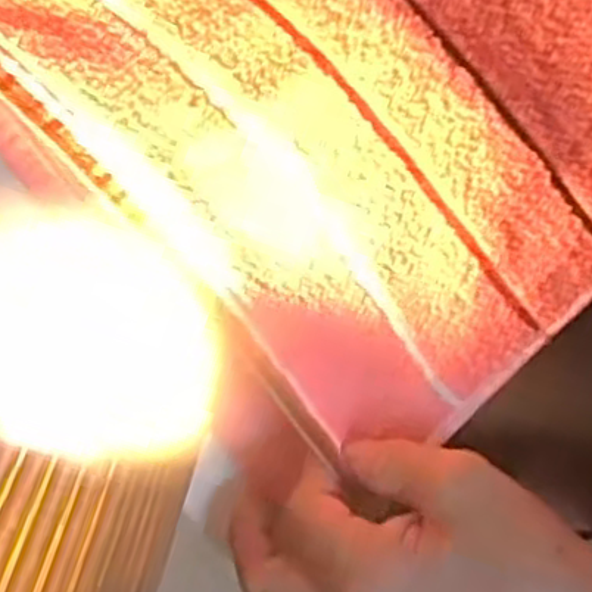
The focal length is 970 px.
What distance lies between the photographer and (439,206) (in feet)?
1.39

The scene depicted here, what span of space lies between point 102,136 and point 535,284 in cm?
20.1

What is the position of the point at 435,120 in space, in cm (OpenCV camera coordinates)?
(6.2, -7.9, 42.8)

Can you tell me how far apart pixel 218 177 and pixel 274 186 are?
0.083 ft

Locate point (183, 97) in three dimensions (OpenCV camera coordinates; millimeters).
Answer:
(-51, -91, 443)

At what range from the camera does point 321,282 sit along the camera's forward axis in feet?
1.40

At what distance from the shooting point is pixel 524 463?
31.45 inches

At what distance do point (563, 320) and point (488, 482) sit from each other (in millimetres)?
96

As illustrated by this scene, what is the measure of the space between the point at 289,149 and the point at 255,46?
0.05 m

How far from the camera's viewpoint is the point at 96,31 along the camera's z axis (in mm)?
449

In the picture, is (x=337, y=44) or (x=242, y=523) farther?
(x=337, y=44)

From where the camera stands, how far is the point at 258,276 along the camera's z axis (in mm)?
423

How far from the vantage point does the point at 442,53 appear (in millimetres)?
429

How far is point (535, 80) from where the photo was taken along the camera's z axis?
1.412 ft

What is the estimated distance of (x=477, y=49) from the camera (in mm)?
433

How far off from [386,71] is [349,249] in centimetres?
8.4

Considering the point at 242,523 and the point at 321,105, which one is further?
the point at 321,105

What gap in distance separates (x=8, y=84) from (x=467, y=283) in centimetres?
22.0

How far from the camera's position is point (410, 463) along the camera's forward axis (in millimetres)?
366

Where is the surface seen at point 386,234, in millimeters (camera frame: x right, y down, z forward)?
(40, -27, 428)

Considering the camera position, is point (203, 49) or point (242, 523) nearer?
point (242, 523)
